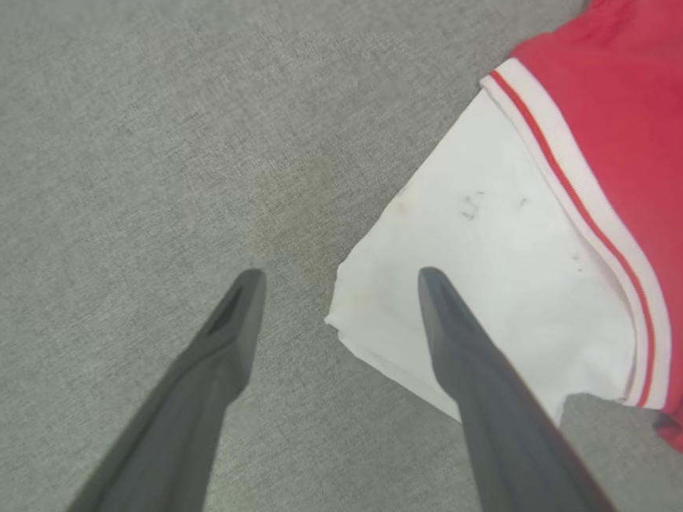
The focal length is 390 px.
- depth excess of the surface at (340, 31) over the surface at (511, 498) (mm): 126
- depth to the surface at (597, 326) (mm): 154
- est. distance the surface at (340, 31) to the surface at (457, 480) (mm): 212
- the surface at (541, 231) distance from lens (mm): 165
